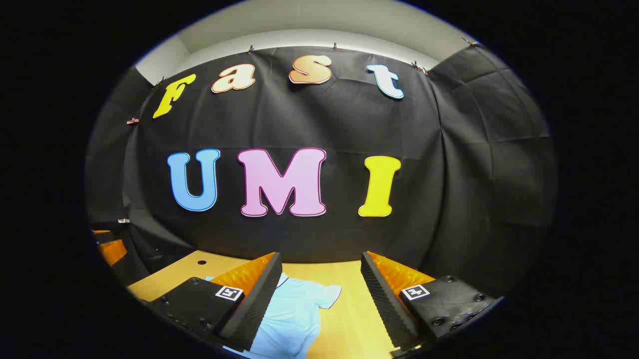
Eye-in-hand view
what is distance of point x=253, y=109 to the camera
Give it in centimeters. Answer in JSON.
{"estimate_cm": 65.2}
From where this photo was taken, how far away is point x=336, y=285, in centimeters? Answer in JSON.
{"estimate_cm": 53.1}
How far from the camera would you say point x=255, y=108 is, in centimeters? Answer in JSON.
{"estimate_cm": 65.2}
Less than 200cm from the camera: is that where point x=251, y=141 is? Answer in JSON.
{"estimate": true}
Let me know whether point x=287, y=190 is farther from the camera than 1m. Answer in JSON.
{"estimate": false}
